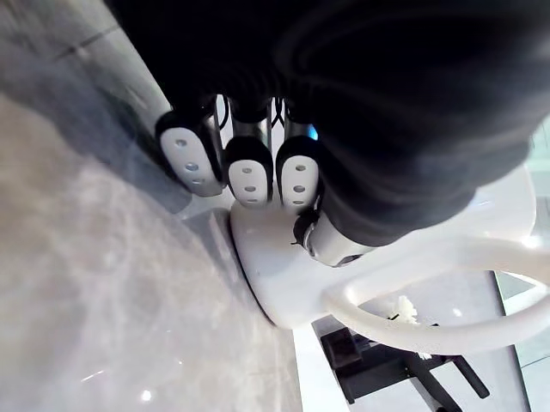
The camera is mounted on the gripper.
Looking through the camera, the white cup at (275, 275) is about 14.4 cm away.
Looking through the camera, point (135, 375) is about 5.9 cm away.
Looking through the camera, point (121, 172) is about 7.8 cm away.
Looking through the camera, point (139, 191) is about 8.3 cm away.
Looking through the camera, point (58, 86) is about 6.6 cm away.
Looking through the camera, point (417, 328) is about 13.1 cm away.
